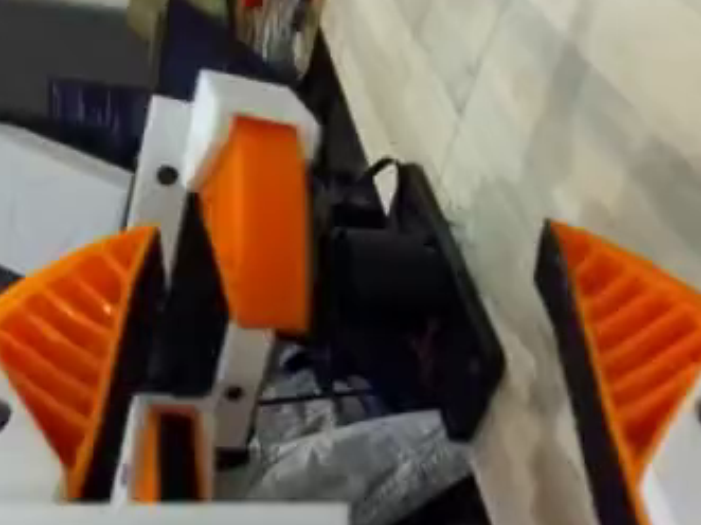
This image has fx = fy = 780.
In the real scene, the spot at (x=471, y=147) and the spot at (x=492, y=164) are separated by 31 mm, point to point.
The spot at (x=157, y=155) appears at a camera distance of 271 mm.
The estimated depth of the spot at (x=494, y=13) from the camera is 429 mm.
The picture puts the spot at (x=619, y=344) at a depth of 182 mm.
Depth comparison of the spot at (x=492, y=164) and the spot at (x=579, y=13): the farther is the spot at (x=492, y=164).
